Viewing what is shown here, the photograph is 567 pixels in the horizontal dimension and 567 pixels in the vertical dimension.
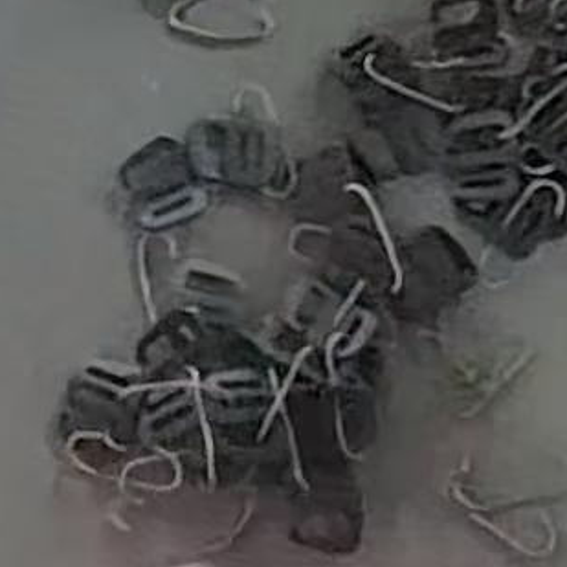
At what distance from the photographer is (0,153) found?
1.550 feet

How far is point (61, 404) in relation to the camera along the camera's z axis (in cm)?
44.8

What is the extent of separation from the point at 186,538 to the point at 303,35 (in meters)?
0.19

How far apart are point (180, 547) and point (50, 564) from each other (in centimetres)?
4.4

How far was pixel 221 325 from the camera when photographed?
17.86 inches

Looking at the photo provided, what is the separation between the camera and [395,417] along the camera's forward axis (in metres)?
0.46

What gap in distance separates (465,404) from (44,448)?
146mm

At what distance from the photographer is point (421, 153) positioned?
48.2 centimetres

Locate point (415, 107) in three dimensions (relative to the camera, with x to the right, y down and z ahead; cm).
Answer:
(4.8, -6.4, 48.7)

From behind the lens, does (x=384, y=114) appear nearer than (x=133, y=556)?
No

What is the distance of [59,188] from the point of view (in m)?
0.47

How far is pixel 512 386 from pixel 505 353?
0.47 inches

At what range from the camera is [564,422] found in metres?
0.47

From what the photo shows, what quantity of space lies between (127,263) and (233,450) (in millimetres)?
78

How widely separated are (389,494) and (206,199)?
0.12 metres

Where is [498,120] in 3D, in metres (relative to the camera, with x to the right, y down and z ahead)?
(0.077, -0.059, 0.483)

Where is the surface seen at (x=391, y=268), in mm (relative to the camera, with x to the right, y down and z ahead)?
(38, -5, 469)

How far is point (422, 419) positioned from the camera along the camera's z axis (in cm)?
45.9

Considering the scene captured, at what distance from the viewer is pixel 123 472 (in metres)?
0.44
